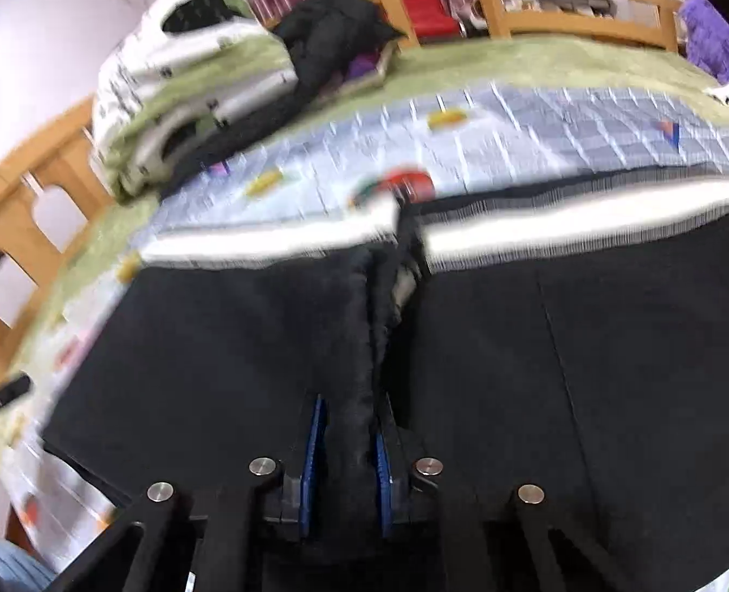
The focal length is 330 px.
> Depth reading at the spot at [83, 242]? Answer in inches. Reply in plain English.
From the look of it, the spot at [83, 242] is 26.0 in from the camera.
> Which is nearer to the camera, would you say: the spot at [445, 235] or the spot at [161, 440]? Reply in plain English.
In this photo, of the spot at [445, 235] and the spot at [161, 440], the one closer to the camera is the spot at [161, 440].
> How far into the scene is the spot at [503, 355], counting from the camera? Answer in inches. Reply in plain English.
The distance from the camera to the spot at [503, 355] is 5.8 in.
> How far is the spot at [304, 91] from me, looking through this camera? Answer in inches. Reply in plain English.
The image puts the spot at [304, 91] at a depth of 21.5 in.
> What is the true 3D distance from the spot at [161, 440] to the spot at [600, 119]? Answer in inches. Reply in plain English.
Straight-line distance, the spot at [161, 440] to the spot at [600, 119]: 20.3 in.
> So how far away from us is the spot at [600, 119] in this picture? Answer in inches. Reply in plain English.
From the lens, the spot at [600, 119] is about 11.2 in away.
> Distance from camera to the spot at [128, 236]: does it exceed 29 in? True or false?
False.
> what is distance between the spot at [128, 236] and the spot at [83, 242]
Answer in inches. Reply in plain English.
The spot at [128, 236] and the spot at [83, 242] are 13.6 in apart.
